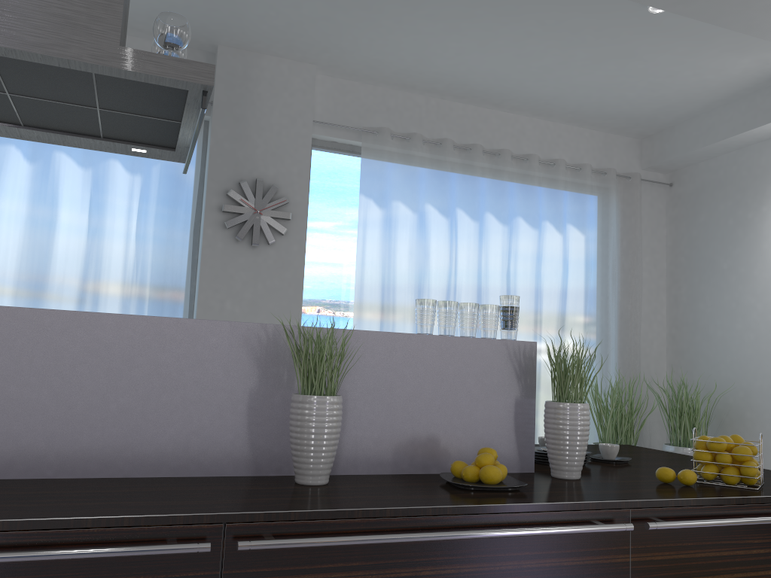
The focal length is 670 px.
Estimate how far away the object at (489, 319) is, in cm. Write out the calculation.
Opposite edges: (489, 304), (488, 338)
Physical span: about 11.8 cm
Span in the image = sqrt((489 - 488)^2 + (338 - 304)^2) = 34 px
Depth = focal length * physical span / span in the image = 670 * 11.8 / 34 = 232.5 cm
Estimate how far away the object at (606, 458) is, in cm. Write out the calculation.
Opposite edges: (591, 454), (631, 459)
Physical span: about 16.3 cm
Span in the image = sqrt((631 - 591)^2 + (459 - 454)^2) = 40 px
Depth = focal length * physical span / span in the image = 670 * 16.3 / 40 = 273.0 cm
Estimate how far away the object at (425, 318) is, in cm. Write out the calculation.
Opposite edges: (426, 298), (425, 333)
Physical span: about 11.9 cm
Span in the image = sqrt((426 - 425)^2 + (333 - 298)^2) = 35 px
Depth = focal length * physical span / span in the image = 670 * 11.9 / 35 = 227.8 cm
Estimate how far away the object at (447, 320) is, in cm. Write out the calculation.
Opposite edges: (448, 300), (445, 335)
Physical span: about 11.8 cm
Span in the image = sqrt((448 - 445)^2 + (335 - 300)^2) = 35 px
Depth = focal length * physical span / span in the image = 670 * 11.8 / 35 = 225.9 cm
